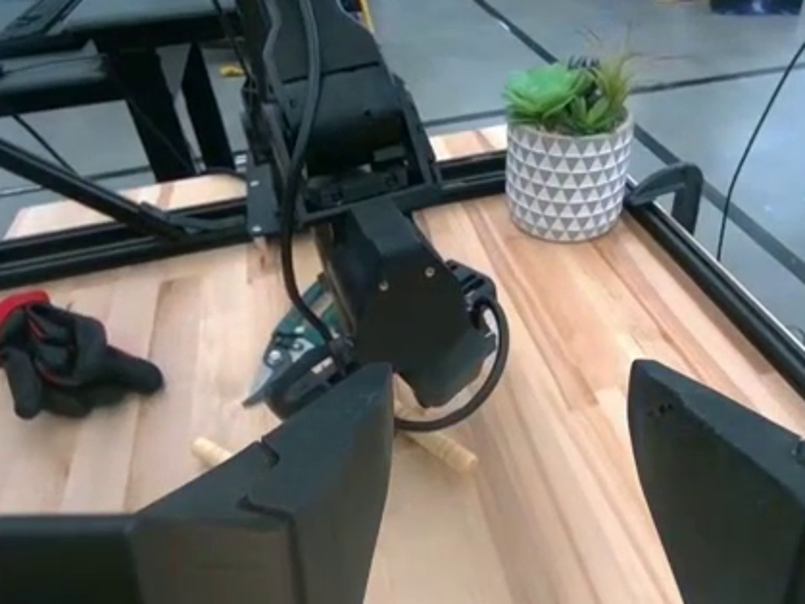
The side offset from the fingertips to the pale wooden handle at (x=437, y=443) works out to 1 inch to the left.
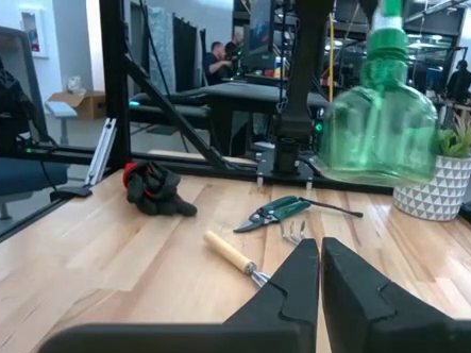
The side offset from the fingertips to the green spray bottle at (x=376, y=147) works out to 2 inches to the right.
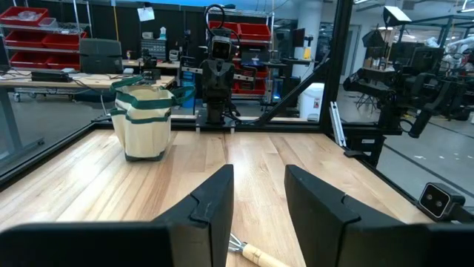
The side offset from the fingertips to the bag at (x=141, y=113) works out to 8 inches to the left.
